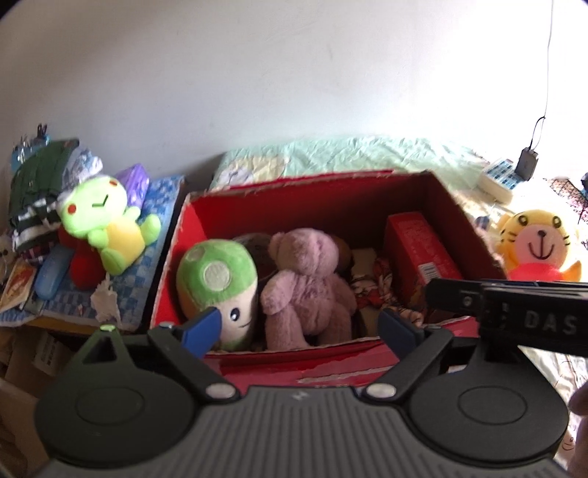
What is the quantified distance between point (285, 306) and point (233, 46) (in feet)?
1.813

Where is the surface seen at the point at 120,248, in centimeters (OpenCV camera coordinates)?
(-29.4, 0.6, 36.9)

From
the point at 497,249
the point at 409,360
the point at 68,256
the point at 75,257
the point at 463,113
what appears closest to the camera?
the point at 409,360

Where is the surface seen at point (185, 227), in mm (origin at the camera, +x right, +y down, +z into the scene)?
(-122, -18, 265)

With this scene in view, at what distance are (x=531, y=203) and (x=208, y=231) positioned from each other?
62.5 cm

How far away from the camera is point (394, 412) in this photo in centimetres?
5.1

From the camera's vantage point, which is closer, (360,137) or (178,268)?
(178,268)

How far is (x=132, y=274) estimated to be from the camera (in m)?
0.396

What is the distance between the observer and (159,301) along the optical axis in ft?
0.632

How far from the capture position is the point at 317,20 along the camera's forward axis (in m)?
0.436

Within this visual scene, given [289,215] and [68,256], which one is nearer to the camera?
[289,215]

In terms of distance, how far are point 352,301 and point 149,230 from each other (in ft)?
1.200

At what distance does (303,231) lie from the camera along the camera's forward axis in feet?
0.897

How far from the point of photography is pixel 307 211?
31.8 centimetres

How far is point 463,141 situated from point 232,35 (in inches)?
25.17

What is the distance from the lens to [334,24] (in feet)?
1.451

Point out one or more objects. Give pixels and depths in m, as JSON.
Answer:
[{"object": "red box", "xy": [294, 200], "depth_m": 0.307}]

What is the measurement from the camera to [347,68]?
51.9cm
